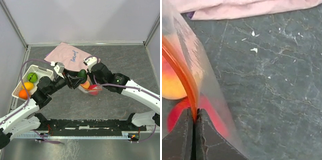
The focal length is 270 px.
The camera sees the peach fruit seen at x=162, y=76 at a depth of 319 millimetres.
Pixel x=220, y=101 has a depth from the camera of 390 millimetres.
The peach fruit seen at x=162, y=76 lies at a distance from pixel x=220, y=101 of about 102 millimetres.
The actual distance between pixel x=185, y=10 and pixel x=266, y=106 is close to 182 millimetres.
In camera coordinates, pixel x=234, y=118 has a depth of 395 millimetres.
Comparing pixel x=185, y=10 and pixel x=234, y=154, the smaller distance from the camera belongs to pixel x=234, y=154.
The z-distance from the camera to pixel x=266, y=106 is 409 millimetres.
The straight-line distance between pixel x=234, y=118 and pixel x=234, y=154 is 311 millimetres.
